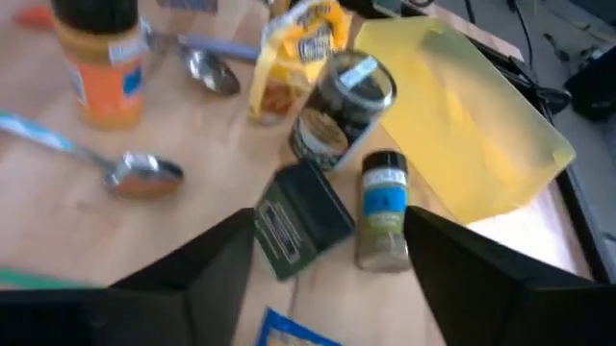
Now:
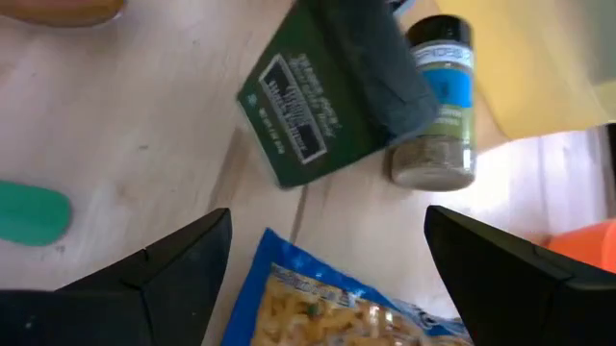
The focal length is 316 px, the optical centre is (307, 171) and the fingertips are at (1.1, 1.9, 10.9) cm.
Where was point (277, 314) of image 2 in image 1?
out of view
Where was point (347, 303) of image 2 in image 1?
out of view
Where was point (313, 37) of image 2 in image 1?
[282, 195]
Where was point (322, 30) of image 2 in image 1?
[285, 193]
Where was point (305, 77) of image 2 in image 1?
[281, 214]
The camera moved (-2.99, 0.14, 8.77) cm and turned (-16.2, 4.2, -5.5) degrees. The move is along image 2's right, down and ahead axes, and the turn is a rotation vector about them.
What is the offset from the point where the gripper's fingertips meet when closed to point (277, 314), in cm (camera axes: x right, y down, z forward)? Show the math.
In image 1: out of view, so can't triangulate
Depth ≈ 10.9 cm
Right of the camera = (x - centre x) × depth / focal length = (277 - 307) × 10.9 / 316 = -1.0 cm
Down from the camera = (y - centre y) × depth / focal length = (314 - 171) × 10.9 / 316 = 4.9 cm
Offset = (right, down, depth) - fingertips = (-1.0, 4.9, 10.9) - (1.1, 1.9, 10.9) = (-2.1, 3.0, 0.0) cm
Would the fingertips close on that exact spot? no
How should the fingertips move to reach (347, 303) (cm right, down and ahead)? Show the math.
In image 1: out of view, so can't triangulate
Depth ≈ 11.3 cm
Right of the camera = (x - centre x) × depth / focal length = (347 - 307) × 11.3 / 316 = 1.4 cm
Down from the camera = (y - centre y) × depth / focal length = (303 - 171) × 11.3 / 316 = 4.7 cm
Offset = (right, down, depth) - fingertips = (1.4, 4.7, 11.3) - (1.1, 1.9, 10.9) = (0.3, 2.8, 0.4) cm
Would the fingertips close on that exact spot? no
